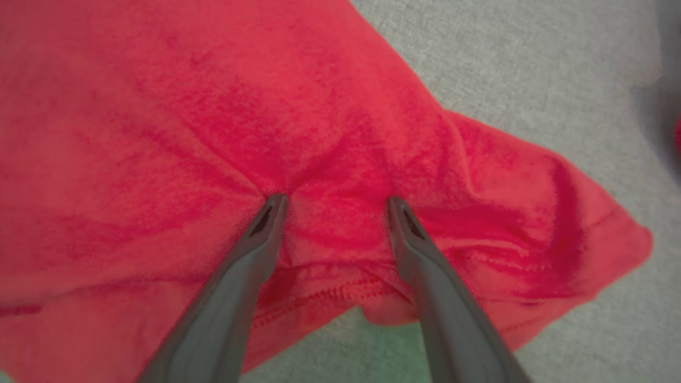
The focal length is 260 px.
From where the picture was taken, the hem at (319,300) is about 3.7 in away.
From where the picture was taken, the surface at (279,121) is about 3.8 in away.
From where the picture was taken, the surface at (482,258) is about 4.0 in away.
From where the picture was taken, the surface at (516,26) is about 4.6 in away.
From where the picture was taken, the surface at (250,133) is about 3.8 in away.
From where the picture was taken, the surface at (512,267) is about 4.0 in away.
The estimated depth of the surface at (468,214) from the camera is 4.0 in.
